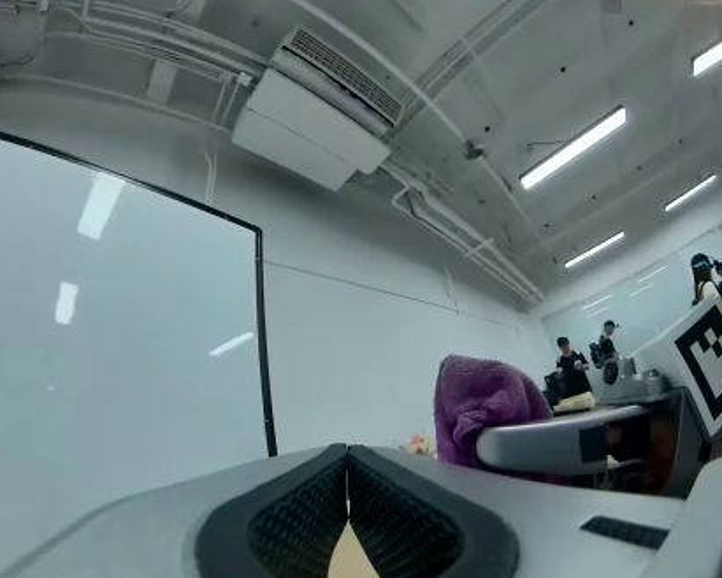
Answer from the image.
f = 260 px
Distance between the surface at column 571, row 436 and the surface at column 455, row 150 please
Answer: 10.8 feet
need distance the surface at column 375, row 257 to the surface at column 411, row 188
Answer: 2.1 feet
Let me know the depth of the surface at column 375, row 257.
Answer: 7.4 feet
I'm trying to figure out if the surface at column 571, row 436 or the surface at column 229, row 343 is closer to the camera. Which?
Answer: the surface at column 571, row 436
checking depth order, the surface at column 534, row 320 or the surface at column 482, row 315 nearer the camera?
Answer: the surface at column 482, row 315
